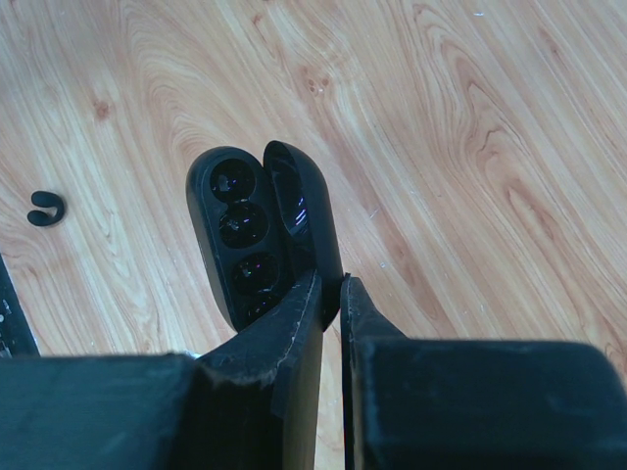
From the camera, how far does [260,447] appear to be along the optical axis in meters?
0.061

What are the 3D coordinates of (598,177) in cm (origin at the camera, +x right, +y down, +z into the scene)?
(20.3, -4.1, 28.2)

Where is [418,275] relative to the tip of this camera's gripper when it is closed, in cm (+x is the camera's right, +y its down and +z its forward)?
(6.7, 1.1, 14.1)

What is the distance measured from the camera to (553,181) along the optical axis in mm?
286

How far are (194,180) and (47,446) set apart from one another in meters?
0.108

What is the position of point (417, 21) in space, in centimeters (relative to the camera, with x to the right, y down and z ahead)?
(8.1, -16.5, 31.7)

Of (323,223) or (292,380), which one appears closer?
(292,380)

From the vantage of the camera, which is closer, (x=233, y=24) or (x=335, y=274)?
(x=335, y=274)

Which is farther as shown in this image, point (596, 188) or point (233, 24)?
point (233, 24)

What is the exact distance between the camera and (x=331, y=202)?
1.006ft

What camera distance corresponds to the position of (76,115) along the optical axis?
13.60 inches

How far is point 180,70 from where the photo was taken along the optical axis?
1.111 ft

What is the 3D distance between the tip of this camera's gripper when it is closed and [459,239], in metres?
0.171

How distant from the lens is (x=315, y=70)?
323 millimetres

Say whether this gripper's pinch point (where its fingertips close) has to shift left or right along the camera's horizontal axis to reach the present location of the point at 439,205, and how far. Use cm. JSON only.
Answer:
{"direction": "right", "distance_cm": 8.3}

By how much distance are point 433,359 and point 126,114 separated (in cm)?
35.8

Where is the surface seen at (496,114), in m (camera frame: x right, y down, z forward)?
(0.135, -0.089, 0.298)

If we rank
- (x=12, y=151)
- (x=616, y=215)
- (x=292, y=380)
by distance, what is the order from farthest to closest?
(x=12, y=151), (x=616, y=215), (x=292, y=380)

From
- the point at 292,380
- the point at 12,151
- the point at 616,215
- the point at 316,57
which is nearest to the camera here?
the point at 292,380

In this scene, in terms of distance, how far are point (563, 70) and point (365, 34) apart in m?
0.151

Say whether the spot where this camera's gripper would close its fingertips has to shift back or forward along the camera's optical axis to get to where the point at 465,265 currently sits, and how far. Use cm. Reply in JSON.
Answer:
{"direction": "forward", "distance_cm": 13.7}

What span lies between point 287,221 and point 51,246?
27.3cm

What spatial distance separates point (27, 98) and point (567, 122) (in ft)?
1.374

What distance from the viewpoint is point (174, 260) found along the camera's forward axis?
1.041 feet

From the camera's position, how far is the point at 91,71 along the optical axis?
34.9 centimetres

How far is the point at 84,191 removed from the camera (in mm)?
335

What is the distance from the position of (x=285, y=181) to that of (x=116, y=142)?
256 millimetres
